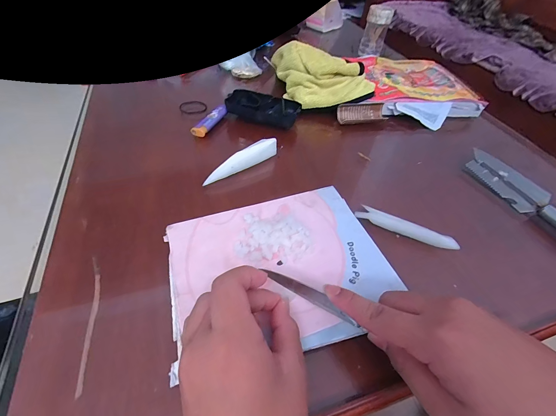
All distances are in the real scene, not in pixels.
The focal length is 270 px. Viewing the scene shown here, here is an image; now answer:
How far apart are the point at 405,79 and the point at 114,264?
54.2cm

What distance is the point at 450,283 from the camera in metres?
0.268

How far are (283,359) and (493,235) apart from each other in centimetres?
30.1

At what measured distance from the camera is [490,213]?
34.6 cm

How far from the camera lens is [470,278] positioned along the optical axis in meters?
0.276

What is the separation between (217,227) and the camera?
0.892ft

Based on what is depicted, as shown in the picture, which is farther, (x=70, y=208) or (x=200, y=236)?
(x=70, y=208)

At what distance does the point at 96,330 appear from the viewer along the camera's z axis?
22.1cm

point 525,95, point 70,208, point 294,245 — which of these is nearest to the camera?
point 294,245

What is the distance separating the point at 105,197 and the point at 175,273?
145 mm

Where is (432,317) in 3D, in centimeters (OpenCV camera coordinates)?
(9.7, 6.9, 17.1)

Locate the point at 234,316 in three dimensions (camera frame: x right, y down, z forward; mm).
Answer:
(-24, 60, 150)

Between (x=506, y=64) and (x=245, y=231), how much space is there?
1.070 meters

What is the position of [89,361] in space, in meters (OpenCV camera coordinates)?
(-0.143, 0.117, 0.207)

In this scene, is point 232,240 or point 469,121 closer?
point 232,240

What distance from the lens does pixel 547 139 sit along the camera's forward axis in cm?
75.7

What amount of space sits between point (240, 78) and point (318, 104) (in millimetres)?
184

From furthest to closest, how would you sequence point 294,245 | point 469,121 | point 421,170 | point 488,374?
1. point 469,121
2. point 421,170
3. point 294,245
4. point 488,374

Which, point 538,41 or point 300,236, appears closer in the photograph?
point 300,236

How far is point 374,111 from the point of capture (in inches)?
17.96

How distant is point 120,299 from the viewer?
0.240m

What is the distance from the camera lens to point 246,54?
0.513 m

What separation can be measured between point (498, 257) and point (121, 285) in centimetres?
39.0
